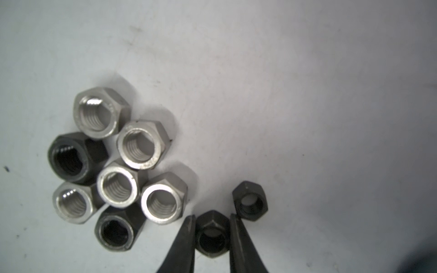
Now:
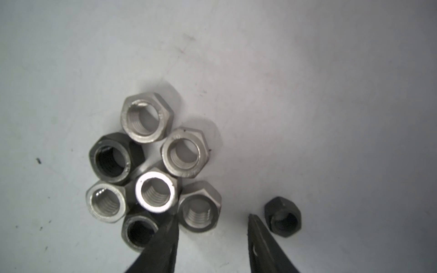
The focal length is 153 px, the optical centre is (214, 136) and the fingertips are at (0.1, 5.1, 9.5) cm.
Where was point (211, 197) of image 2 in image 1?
[173, 186]
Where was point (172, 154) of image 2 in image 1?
[130, 147]
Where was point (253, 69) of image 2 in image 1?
[203, 54]
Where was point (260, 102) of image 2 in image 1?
[215, 86]
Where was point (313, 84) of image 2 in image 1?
[265, 61]
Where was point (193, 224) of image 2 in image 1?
[159, 216]
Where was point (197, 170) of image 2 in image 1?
[155, 161]
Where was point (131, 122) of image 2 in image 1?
[85, 119]
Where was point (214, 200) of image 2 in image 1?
[177, 189]
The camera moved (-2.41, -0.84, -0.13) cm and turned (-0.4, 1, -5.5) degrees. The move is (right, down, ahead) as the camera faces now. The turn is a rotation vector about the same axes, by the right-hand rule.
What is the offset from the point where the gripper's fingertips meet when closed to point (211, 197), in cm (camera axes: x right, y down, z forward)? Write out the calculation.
In image 1: (173, 186)
Lens distortion: small
With the camera's turn undone = (173, 186) rotated by (0.4, -1, 5.5) degrees = (166, 181)
Shift in x = 166 - 211 = -45 px
Pixels from centre = 166 - 214 = -48 px
Depth = (focal length * move right - pixels from centre * move ahead) / shift = (153 * (-2.41) - (-48) * (-0.13)) / (-45) = (-368.73 - 6.24) / (-45) = -374.97 / (-45) = 8.3 cm
Right of the camera ~ -0.2 cm
Down from the camera ~ 3.1 cm
Offset = (right, down, depth) - fingertips = (-0.2, 3.1, 8.3) - (0.1, 5.1, 9.5) = (-0.3, -2.0, -1.2) cm
Between the fingers? no
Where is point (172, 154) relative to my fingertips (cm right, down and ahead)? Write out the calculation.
In image 1: (130, 147)
Lens distortion: small
With the camera's turn undone = (130, 147) rotated by (0.4, -1, 5.5) degrees = (126, 138)
Shift in x = 126 - 172 = -46 px
Pixels from centre = 126 - 214 = -88 px
Depth = (focal length * move right - pixels from centre * move ahead) / shift = (153 * (-2.41) - (-88) * (-0.13)) / (-46) = (-368.73 - 11.44) / (-46) = -380.17 / (-46) = 8.3 cm
Right of the camera = (x - centre x) * depth / focal length = (172 - 214) * 8.3 / 153 = -2.3 cm
Down from the camera = (y - centre y) * depth / focal length = (154 - 136) * 8.3 / 153 = 1.0 cm
Offset = (right, down, depth) - fingertips = (-2.3, 1.0, 8.3) - (0.1, 5.1, 9.5) = (-2.4, -4.1, -1.2) cm
Between the fingers? no
